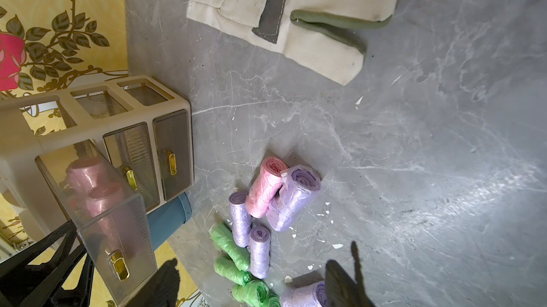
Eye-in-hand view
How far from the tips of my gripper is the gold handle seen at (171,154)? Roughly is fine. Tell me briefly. Around 345 millimeters, I'd say.
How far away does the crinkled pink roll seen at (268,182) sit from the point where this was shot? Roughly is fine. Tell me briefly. Looks like 293 millimeters.
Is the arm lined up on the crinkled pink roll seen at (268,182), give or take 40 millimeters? no
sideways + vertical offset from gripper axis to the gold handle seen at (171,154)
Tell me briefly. Move the gripper 142 millimeters left and 104 millimeters down.
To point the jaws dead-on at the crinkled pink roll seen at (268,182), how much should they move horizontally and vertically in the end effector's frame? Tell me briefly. Move the gripper 28 millimeters right and 82 millimeters down.
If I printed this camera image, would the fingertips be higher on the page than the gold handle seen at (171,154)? No.
